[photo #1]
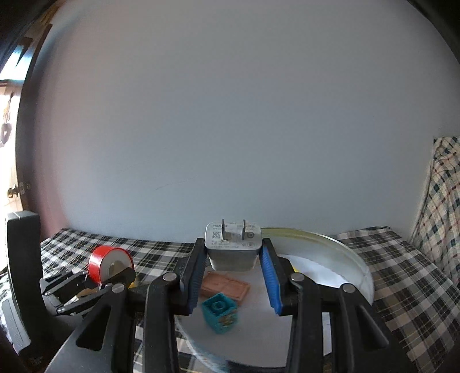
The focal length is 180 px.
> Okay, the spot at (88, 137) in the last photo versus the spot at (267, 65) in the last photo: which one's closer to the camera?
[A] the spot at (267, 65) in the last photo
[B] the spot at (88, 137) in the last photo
A
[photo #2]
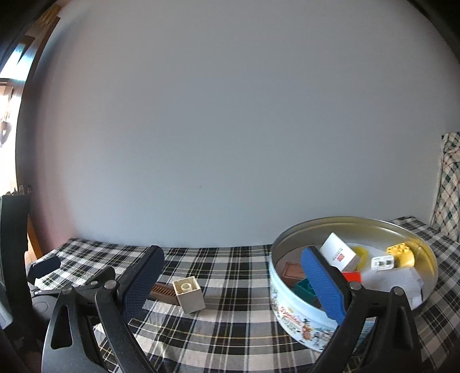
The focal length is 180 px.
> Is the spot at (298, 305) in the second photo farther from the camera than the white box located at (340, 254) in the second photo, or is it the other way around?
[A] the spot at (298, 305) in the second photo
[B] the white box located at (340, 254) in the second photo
B
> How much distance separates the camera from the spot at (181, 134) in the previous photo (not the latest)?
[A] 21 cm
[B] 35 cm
B
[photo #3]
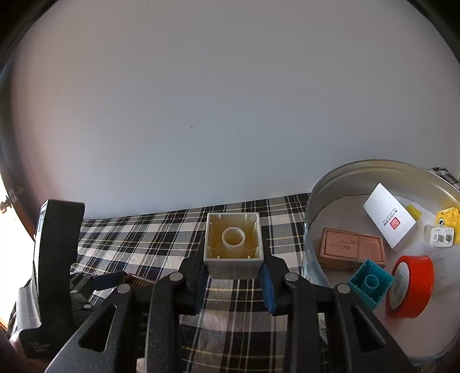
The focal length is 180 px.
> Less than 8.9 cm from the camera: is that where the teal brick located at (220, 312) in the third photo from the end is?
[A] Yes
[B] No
B
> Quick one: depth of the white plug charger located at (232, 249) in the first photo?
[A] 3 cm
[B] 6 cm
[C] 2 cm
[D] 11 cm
D
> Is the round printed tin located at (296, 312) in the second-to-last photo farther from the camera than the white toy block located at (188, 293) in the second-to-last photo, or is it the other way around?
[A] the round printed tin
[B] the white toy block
B
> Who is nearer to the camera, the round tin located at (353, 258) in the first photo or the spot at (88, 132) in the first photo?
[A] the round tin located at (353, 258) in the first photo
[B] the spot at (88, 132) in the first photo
A
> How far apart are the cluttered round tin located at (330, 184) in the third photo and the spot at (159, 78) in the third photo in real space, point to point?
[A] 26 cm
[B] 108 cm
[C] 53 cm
A
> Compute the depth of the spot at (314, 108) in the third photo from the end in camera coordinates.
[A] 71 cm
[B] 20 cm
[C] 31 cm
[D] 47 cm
C
